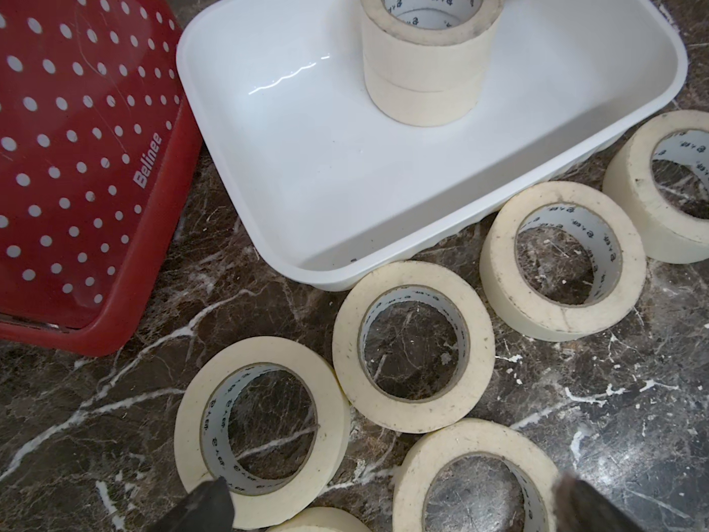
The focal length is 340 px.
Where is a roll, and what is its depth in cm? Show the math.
Pixel: (270, 501)
Edge pixels: (195, 377), (327, 482)
Span in the image = √((327 - 195)² + (482 - 377)²) = 169 px
True span ≈ 11.5 cm
Distance = focal length × true span / span in the image = 340 × 11.5 / 169 = 23.1 cm
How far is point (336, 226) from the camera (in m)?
0.302
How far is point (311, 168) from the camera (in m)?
0.314
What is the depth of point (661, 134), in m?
0.282
